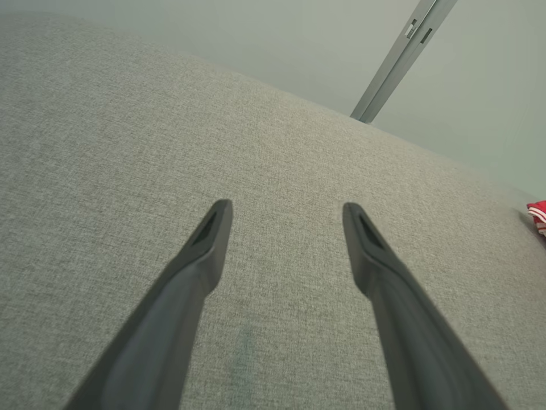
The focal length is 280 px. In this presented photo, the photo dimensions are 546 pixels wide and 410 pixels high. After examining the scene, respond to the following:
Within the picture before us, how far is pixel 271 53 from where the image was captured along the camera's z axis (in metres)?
0.628

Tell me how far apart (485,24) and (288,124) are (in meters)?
0.604

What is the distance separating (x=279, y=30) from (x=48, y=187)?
0.584 metres

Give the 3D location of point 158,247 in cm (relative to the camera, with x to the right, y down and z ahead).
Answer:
(-6.8, 2.6, 16.9)

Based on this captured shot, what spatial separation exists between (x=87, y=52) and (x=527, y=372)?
487mm

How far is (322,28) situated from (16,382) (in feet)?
2.291

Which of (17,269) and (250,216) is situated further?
(250,216)

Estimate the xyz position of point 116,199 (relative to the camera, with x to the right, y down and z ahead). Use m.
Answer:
(-0.100, -0.003, 0.179)

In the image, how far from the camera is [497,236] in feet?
1.044

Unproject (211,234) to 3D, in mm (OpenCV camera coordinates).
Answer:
(-20, 10, 91)

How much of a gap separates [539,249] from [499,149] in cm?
60.5

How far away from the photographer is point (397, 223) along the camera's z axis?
263 millimetres

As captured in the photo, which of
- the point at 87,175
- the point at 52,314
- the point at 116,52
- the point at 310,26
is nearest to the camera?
the point at 52,314

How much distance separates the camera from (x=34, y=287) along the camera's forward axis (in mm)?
136

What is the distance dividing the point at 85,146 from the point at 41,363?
13.7 cm

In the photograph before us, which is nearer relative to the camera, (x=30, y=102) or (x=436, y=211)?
(x=30, y=102)

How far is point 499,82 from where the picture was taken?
65.7 centimetres

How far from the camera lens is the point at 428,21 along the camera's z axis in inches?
22.85

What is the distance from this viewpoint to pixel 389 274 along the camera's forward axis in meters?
0.078

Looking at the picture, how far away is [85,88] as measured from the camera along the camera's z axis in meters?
0.235

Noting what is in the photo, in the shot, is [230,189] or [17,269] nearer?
[17,269]

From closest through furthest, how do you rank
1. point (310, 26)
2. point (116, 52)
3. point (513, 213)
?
point (116, 52) → point (513, 213) → point (310, 26)

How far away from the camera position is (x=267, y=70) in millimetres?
654
